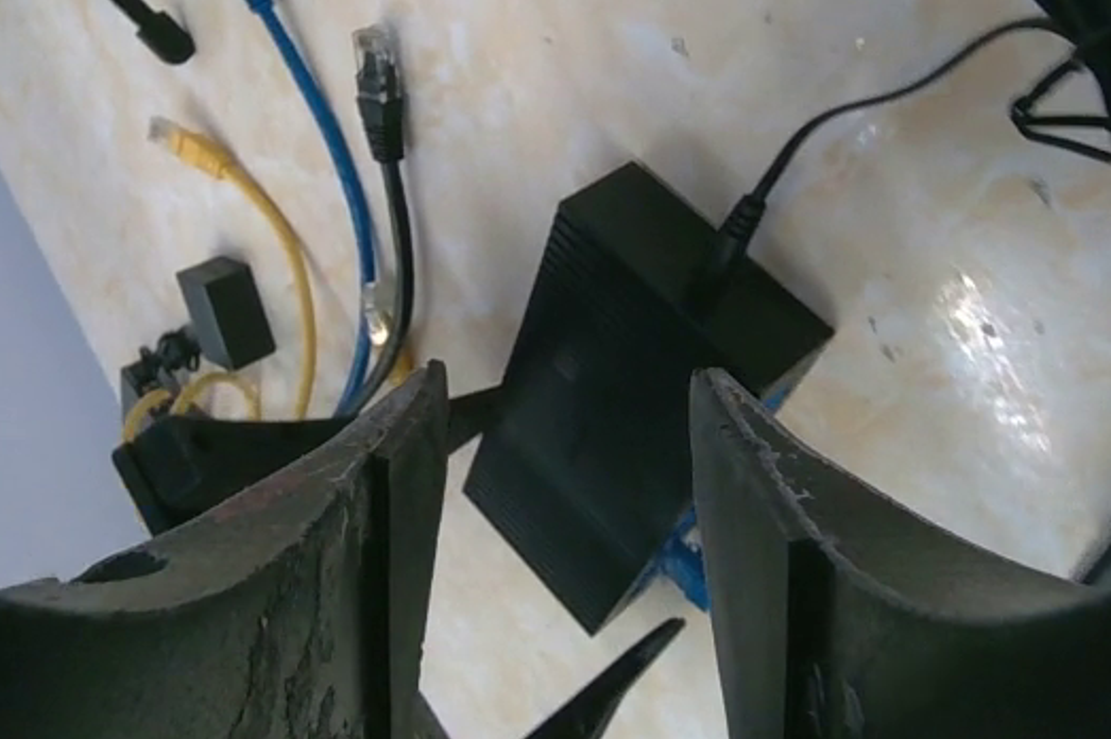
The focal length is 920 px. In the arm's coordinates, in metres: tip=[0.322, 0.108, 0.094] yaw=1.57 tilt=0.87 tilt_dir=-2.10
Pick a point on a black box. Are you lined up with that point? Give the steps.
Black box: pixel (583, 461)
Spot straight below the gripper: (838, 232)
Error right in the picture ≈ -0.055 m
Error up in the picture ≈ -0.081 m
Picture right, in the arm's axes = (cos(yaw), sin(yaw)) = (cos(1.57), sin(1.57)) = (0.001, 1.000)
Picture up, in the arm's axes = (-sin(yaw), cos(yaw)) = (-1.000, 0.001)
Move = error right × picture right + error up × picture up = -0.055 × (0.001, 1.000) + (-0.081) × (-1.000, 0.001) = (0.081, -0.055) m
New position = tip + move = (0.322, 0.108) + (0.081, -0.055) = (0.403, 0.053) m
Length of the move = √(0.081² + (-0.055)²) = 0.098 m
Lined up (within 0.02 m)? 0.098 ≥ 0.02, so no
